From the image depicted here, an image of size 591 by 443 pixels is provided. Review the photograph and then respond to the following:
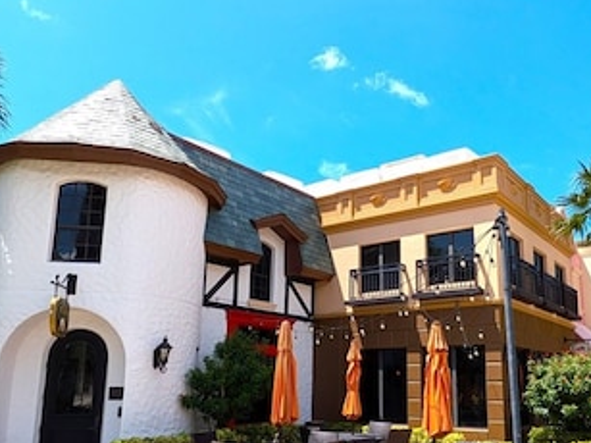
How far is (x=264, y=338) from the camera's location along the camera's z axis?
638 inches

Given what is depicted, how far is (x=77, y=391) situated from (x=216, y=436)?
314 cm

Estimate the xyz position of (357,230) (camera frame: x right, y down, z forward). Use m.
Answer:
(1.92, 0.30, 18.31)

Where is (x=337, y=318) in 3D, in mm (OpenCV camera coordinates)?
(1261, 2967, 17467)

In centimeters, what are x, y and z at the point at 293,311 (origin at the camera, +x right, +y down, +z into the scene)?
(-8, 270, 1721)

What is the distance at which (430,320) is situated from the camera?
15889 millimetres

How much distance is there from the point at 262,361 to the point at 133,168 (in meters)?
5.36

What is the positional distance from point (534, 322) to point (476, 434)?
406 centimetres

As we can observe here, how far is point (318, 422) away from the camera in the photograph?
16.4m

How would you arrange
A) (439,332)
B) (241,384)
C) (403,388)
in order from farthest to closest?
(403,388) > (241,384) > (439,332)

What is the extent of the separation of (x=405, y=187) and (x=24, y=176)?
34.6 ft

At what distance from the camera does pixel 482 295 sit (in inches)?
588

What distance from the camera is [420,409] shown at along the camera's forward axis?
1552 cm

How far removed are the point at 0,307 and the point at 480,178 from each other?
40.4 ft

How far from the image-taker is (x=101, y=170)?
479 inches

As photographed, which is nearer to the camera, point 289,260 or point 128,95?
point 128,95

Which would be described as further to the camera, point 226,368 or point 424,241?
point 424,241

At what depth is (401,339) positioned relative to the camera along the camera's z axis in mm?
16226

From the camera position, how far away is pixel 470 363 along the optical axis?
50.7 ft

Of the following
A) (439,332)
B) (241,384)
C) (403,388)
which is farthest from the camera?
(403,388)

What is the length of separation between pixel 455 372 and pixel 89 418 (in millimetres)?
9438

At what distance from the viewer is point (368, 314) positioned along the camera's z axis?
55.7ft

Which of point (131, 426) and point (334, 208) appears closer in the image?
point (131, 426)
